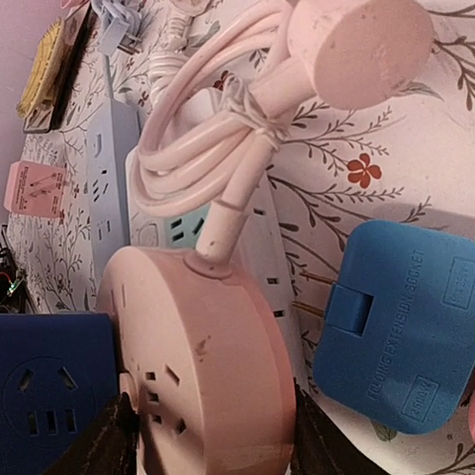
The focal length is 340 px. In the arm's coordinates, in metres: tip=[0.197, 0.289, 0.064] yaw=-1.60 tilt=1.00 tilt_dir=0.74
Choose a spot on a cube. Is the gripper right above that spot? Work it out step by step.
Cube: pixel (25, 380)
Spot straight below the gripper: (207, 407)
Offset right in the image ≈ -0.038 m
Offset up in the image ≈ 0.006 m
Image right, in the arm's axes = (cos(yaw), sin(yaw)) = (cos(-1.60), sin(-1.60)) = (-0.029, -1.000)
Image up, in the arm's axes = (-sin(yaw), cos(yaw)) = (1.000, -0.029)
Move = offset right × image right + offset up × image up = -0.038 × (-0.029, -1.000) + 0.006 × (1.000, -0.029) = (0.007, 0.038) m
New position = tip + move = (0.197, 0.289) + (0.007, 0.038) = (0.204, 0.327) m
Distance to move = √(0.007² + 0.038²) = 0.039 m
Lined up (within 0.02 m)? 0.039 ≥ 0.02, so no
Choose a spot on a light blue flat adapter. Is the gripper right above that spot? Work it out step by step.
Light blue flat adapter: pixel (405, 328)
Spot straight below the gripper: (207, 407)
Offset right in the image ≈ 0.048 m
Offset up in the image ≈ 0.021 m
Image right, in the arm's axes = (cos(yaw), sin(yaw)) = (cos(-1.60), sin(-1.60)) = (-0.029, -1.000)
Image up, in the arm's axes = (-sin(yaw), cos(yaw)) = (1.000, -0.029)
Move = offset right × image right + offset up × image up = 0.048 × (-0.029, -1.000) + 0.021 × (1.000, -0.029) = (0.020, -0.049) m
New position = tip + move = (0.197, 0.289) + (0.020, -0.049) = (0.217, 0.240) m
Distance to move = √(0.020² + (-0.049)²) = 0.053 m
Lined up (within 0.02 m)? 0.053 ≥ 0.02, so no
